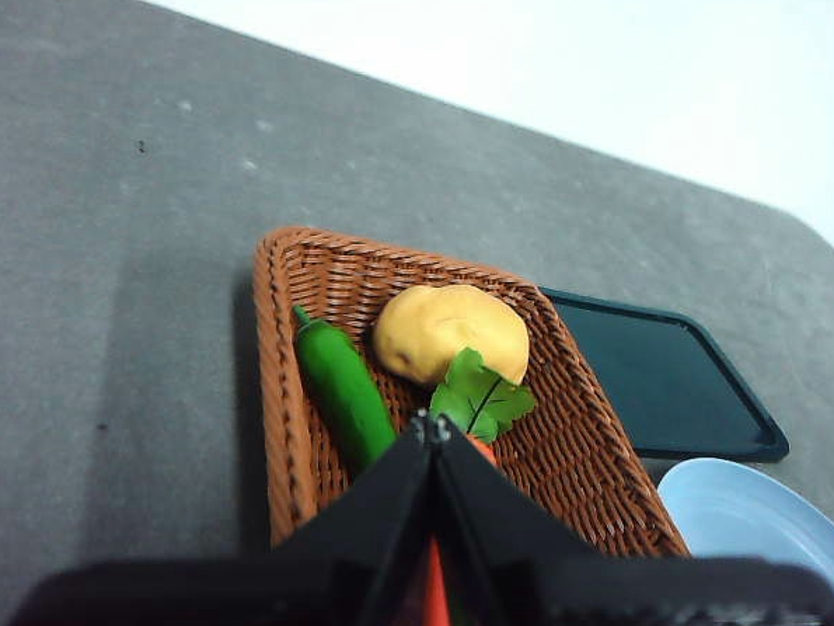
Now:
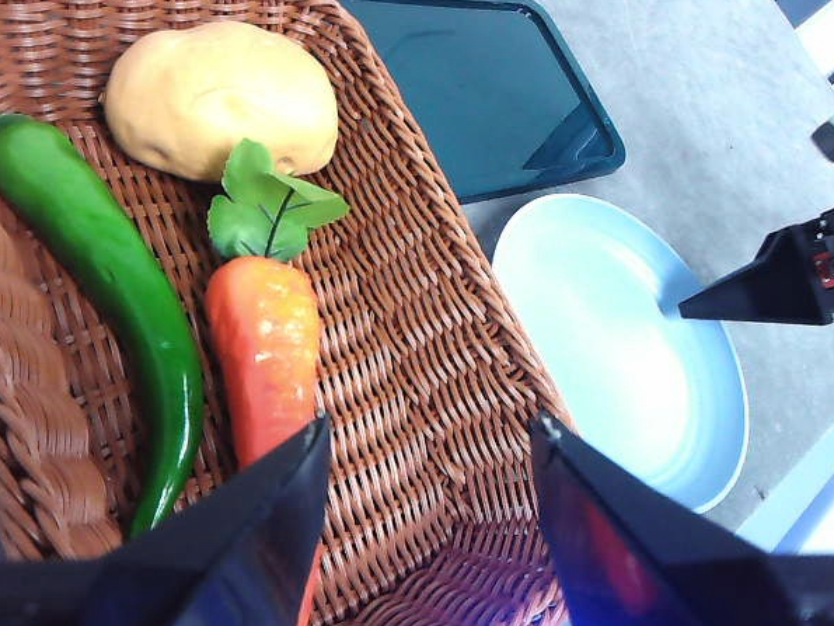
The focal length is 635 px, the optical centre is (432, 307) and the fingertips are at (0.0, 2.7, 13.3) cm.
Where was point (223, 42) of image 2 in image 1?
[460, 293]
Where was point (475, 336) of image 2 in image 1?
[637, 541]
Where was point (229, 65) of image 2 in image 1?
[462, 306]
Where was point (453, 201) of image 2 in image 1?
[619, 426]
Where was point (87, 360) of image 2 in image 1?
[326, 490]
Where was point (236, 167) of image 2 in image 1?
[457, 365]
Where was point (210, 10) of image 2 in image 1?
[449, 281]
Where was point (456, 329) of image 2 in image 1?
[618, 535]
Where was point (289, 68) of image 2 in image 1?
[501, 314]
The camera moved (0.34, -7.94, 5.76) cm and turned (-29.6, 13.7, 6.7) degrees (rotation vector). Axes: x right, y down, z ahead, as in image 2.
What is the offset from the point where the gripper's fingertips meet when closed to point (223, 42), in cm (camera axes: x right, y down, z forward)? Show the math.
Match in image 1: (460, 293)
Lens distortion: small
Corrected for the turn = (460, 293) rotated by (29.6, -13.7, -6.7) degrees = (270, -72)
Parallax in y = -72 - 42 = -114 px
Pixels from centre = -72 - 307 = -379 px
Depth = (focal length * move down - pixels from centre * move ahead) / parallax = (635 * (-7.94) - (-379) * 5.76) / (-114) = (-5041.9 - (-2183.04)) / (-114) = -2858.86 / (-114) = 25.1 cm
Right of the camera = (x - centre x) * depth / focal length = (223 - 432) * 25.1 / 635 = -8.3 cm
Down from the camera = (y - centre y) * depth / focal length = (42 - 307) * 25.1 / 635 = -10.5 cm
Offset = (right, down, depth) - fingertips = (-8.3, -10.5, 25.1) - (0.0, 2.7, 13.3) = (-8.3, -13.2, 11.8) cm
If I closed now, would that point be between the fingertips? no
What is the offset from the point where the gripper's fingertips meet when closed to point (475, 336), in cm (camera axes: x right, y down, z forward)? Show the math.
Match in image 1: (637, 541)
Lens distortion: small
Corrected for the turn = (637, 541) rotated by (29.6, -13.7, -6.7) degrees = (476, 184)
Parallax in y = 184 - 336 = -152 px
Pixels from centre = 184 - 307 = -123 px
Depth = (focal length * move down - pixels from centre * move ahead) / parallax = (635 * (-7.94) - (-123) * 5.76) / (-152) = (-5041.9 - (-708.48)) / (-152) = -4333.42 / (-152) = 28.5 cm
Right of the camera = (x - centre x) * depth / focal length = (475 - 432) * 28.5 / 635 = 1.9 cm
Down from the camera = (y - centre y) * depth / focal length = (336 - 307) * 28.5 / 635 = 1.3 cm
Offset = (right, down, depth) - fingertips = (1.9, 1.3, 28.5) - (0.0, 2.7, 13.3) = (1.9, -1.4, 15.2) cm
If I closed now, would that point be between the fingertips? no
